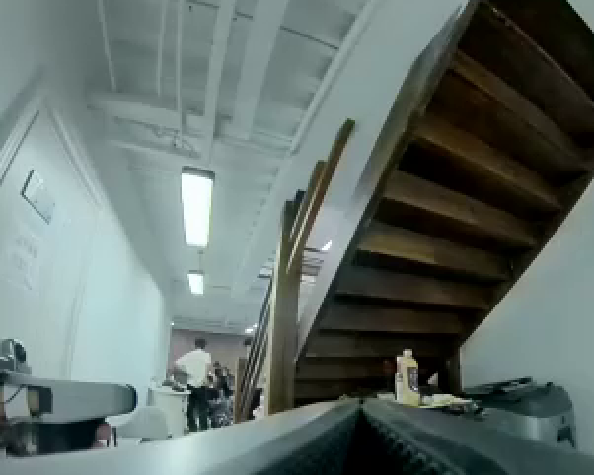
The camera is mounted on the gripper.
Q1. Which is at a greater distance from the camera, the surface at (202, 166) or the surface at (229, 66)?
A1. surface at (202, 166)

Q2. How far into the scene is the surface at (500, 207), counting from the camera? (in centimeters) Roughly is fine. Digits only.
A2. 145

Q3. Distance of the wooden staircase @ (470, 196) from camera < 70cm? Answer yes or no. It may not be in the frame, in which case answer 'can't see it'.
A3. No

